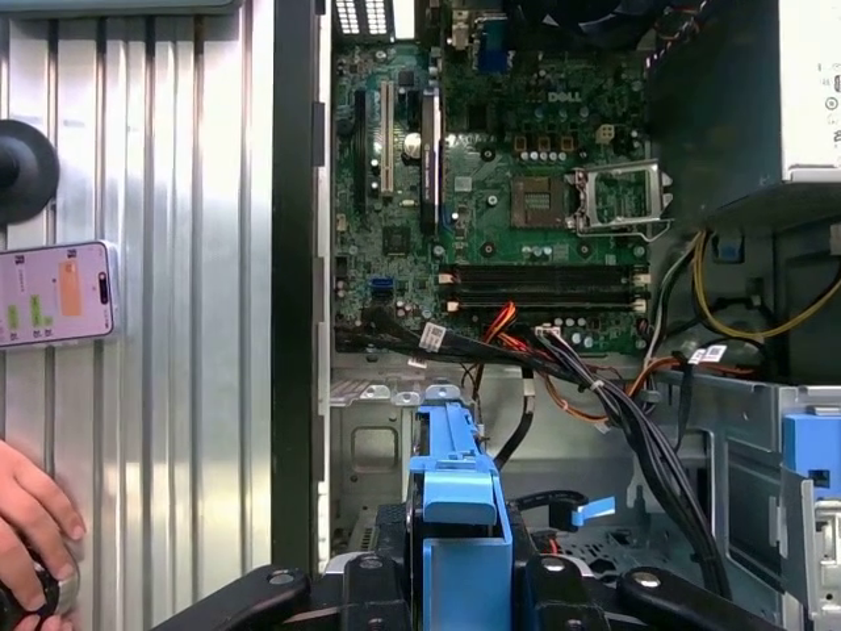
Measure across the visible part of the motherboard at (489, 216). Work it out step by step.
True size ≈ 20.7 cm
Opposite edges: (485, 324), (497, 56)
Apparent size = √((497 - 485)² + (324 - 56)²) = 268 px
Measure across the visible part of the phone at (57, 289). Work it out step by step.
True size ≈ 7.7 cm
Opposite edges: (55, 246), (61, 343)
Apparent size = √((61 - 55)² + (343 - 246)²) = 97 px
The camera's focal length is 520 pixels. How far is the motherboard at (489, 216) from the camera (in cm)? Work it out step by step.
Distance = focal length · true size / apparent size = 520 · 20.7 / 268 = 40.2 cm
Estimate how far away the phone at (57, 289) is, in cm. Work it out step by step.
Distance = focal length · true size / apparent size = 520 · 7.7 / 97 = 41.3 cm
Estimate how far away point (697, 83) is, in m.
0.347
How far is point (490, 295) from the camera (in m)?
0.394
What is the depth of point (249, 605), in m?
0.094
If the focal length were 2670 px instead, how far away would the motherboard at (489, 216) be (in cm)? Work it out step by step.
Distance = focal length · true size / apparent size = 2670 · 20.7 / 268 = 206.2 cm
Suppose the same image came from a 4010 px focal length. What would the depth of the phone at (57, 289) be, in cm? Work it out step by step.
Distance = focal length · true size / apparent size = 4010 · 7.7 / 97 = 318.3 cm
